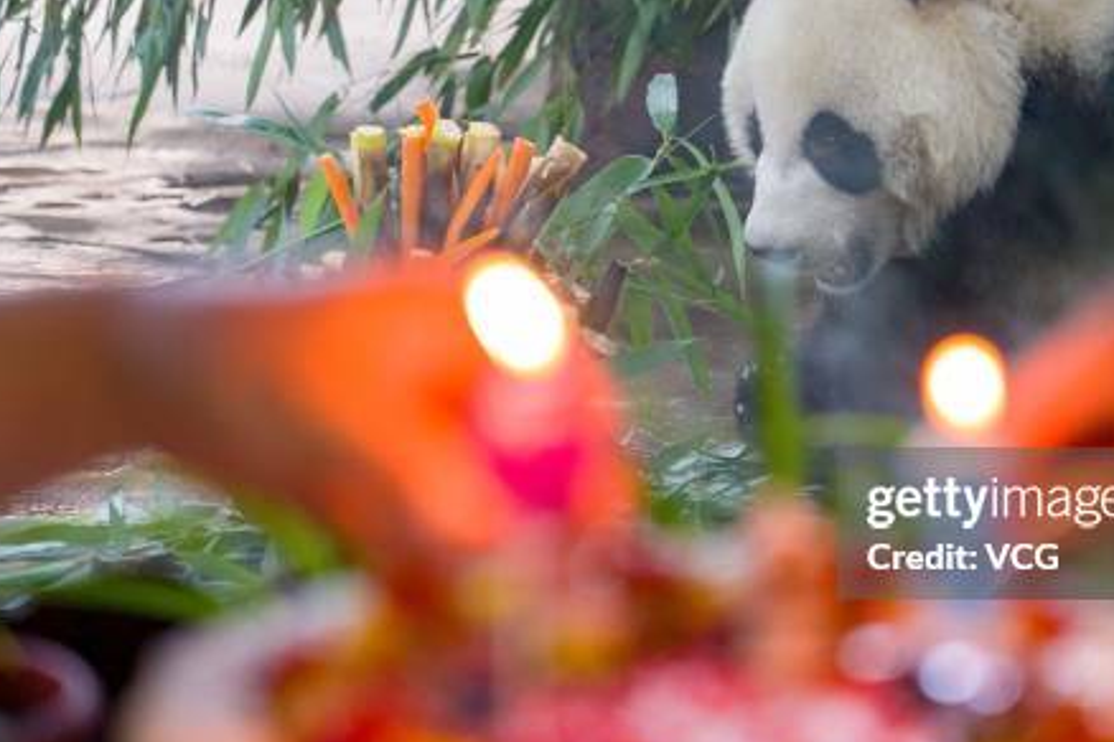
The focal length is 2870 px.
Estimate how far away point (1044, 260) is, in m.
2.546
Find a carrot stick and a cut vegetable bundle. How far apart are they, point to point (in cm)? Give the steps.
Carrot stick: at (410, 186), depth ≈ 244.1 cm
Cut vegetable bundle: at (453, 184), depth ≈ 243.3 cm
Gap in the image plane ≈ 3.7 cm
Depth gap = 244.1 − 243.3 = 0.8 cm
Total distance = √(gap in the image plane² + depth gap²) = √(3.7² + 0.8²) = 3.8 cm
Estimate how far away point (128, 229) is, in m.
2.586
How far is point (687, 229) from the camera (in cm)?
256.7
